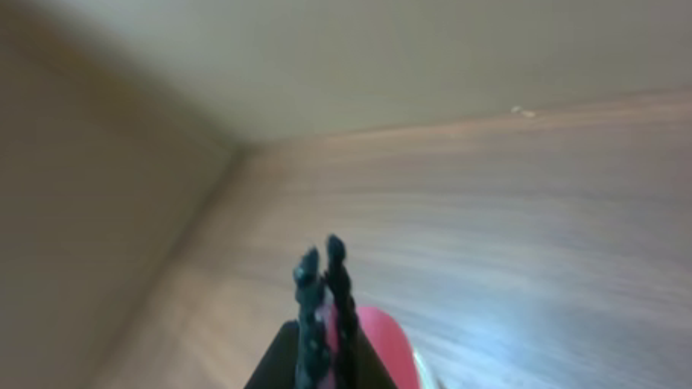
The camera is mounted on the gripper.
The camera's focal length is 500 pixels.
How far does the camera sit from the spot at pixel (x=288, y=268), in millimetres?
I'd estimate 637 mm.
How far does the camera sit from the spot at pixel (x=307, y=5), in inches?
Approximately 19.3 in.
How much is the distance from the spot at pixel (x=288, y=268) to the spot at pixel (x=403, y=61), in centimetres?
The distance is about 29.9 cm.
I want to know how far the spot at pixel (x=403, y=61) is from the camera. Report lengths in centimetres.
Roughly 50.0 cm from the viewpoint.
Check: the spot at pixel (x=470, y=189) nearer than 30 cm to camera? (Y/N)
N
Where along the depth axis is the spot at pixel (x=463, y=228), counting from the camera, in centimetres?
Its depth is about 45.4 cm.
